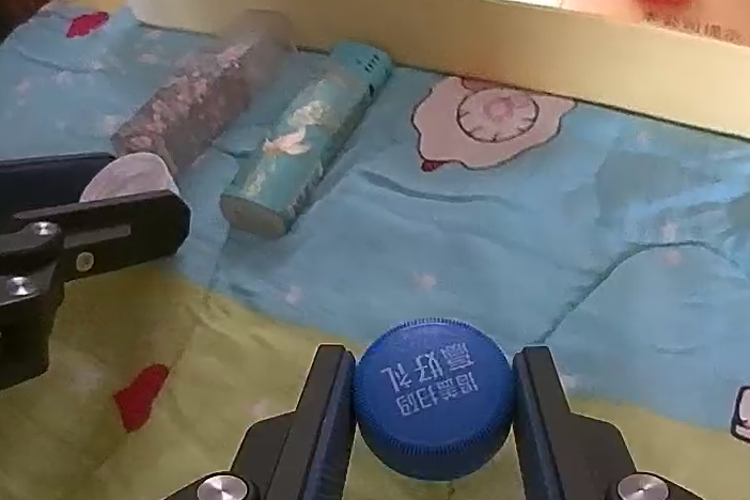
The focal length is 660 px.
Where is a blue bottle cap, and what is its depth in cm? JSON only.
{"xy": [436, 390], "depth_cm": 11.1}
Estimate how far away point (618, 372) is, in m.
0.14
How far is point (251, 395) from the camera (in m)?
0.15
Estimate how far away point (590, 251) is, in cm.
16.8
